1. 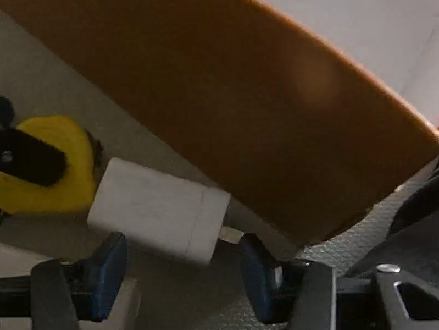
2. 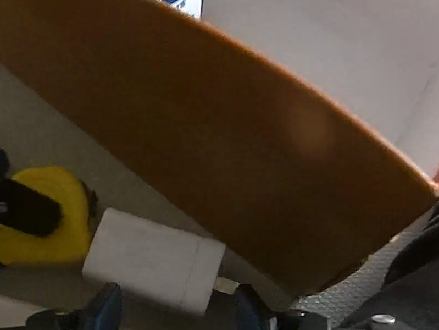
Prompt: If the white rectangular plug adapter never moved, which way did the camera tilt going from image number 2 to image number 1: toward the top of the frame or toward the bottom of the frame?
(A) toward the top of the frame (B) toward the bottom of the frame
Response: (B)

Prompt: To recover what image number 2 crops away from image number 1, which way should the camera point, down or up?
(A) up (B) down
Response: (B)

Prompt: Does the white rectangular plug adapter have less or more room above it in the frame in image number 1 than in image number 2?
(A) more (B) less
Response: (B)

